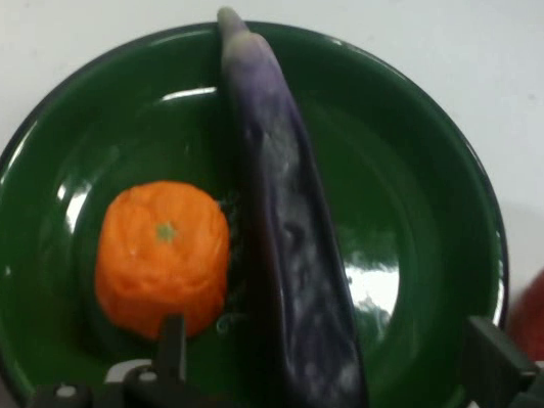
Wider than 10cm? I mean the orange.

no

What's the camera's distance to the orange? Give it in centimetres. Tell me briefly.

I'd say 23.4cm.

